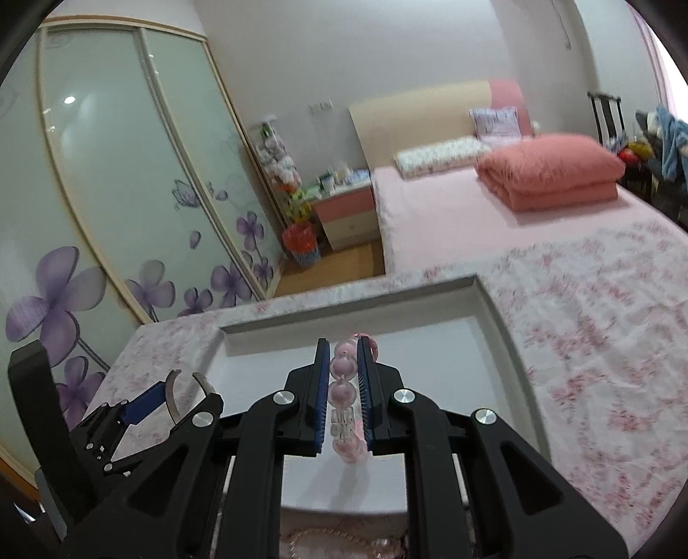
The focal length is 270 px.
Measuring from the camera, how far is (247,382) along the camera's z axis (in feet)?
0.912

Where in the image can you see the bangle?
[171, 395]

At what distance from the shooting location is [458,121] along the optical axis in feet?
5.447

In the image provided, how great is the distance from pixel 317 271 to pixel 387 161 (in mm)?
1025

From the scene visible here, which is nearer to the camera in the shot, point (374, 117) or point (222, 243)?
point (222, 243)

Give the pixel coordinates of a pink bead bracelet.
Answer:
(341,391)

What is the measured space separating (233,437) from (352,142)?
86.43 inches

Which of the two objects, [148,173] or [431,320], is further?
[148,173]

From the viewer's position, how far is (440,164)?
1512 millimetres

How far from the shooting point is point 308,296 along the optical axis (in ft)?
1.259

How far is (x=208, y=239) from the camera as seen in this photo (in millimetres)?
1385

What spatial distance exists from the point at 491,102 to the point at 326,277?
1.936 metres

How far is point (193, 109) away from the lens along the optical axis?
1.293 m

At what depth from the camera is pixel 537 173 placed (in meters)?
0.780

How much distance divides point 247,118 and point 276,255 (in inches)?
48.00

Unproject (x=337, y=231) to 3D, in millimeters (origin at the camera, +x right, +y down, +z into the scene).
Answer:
(-45, -365, 2016)

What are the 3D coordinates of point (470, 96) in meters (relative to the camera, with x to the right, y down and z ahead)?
(0.993, -1.432, 1.533)

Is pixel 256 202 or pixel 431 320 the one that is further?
pixel 256 202

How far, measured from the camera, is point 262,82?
1.651 metres
